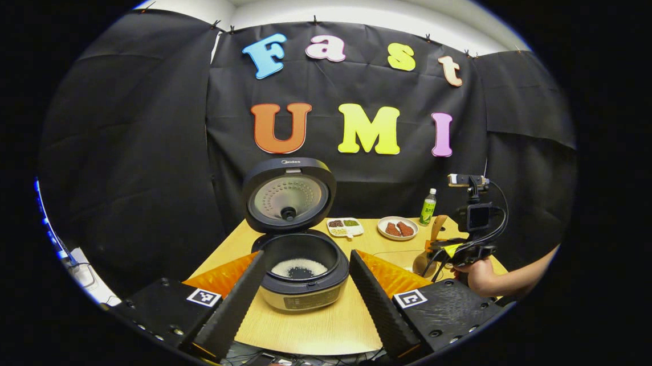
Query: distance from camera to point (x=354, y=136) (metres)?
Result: about 0.843 m
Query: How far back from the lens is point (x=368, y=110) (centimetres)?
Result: about 81.6 cm
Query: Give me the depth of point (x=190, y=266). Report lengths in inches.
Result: about 26.6 in
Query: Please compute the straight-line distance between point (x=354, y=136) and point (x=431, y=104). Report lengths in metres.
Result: about 0.513 m
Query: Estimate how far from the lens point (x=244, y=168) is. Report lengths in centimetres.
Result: about 84.4 cm
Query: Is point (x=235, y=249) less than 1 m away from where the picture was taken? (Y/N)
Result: Y
